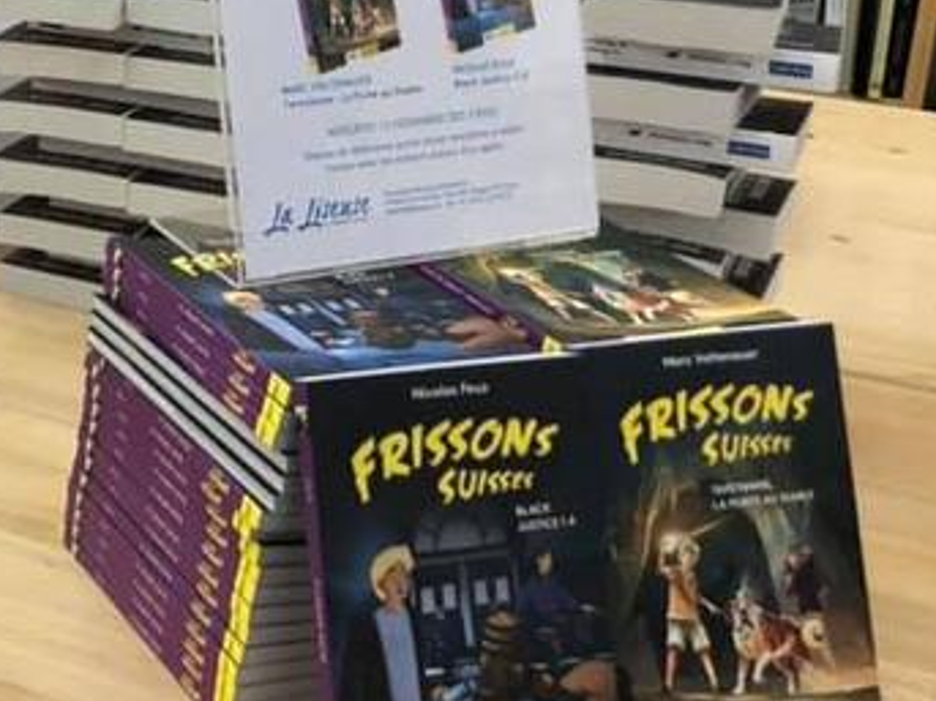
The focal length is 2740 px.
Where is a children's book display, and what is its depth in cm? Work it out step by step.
Location: (476, 516)
Edge pixels: (83, 445), (863, 587)
Size in the image = √((863 - 83)² + (587 - 445)²) = 793 px
True size ≈ 37.2 cm
Depth = focal length · true size / size in the image = 2740 · 37.2 / 793 = 128.5 cm
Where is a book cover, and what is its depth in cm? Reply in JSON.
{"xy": [462, 590], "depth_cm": 125.5}
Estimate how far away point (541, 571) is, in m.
1.265
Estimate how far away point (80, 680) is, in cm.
132.9
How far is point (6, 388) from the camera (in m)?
1.618
